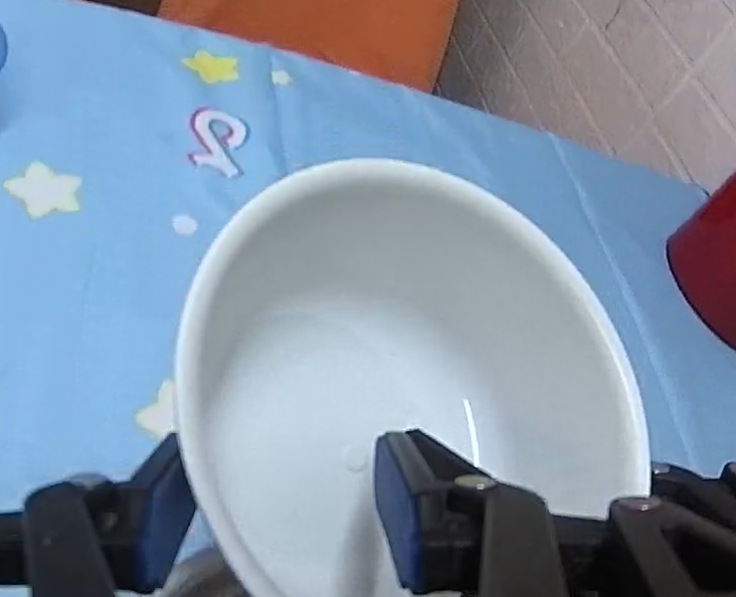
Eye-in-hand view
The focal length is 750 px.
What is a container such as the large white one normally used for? Holding or serving food
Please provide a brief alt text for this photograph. Robot gripper at a white bowl
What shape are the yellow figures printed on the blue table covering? The yellow figures are shaped like five-pointed stars.
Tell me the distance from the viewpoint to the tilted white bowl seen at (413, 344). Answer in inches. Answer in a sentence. The tilted white bowl seen at (413, 344) appears at a camera distance of 6.9 in.
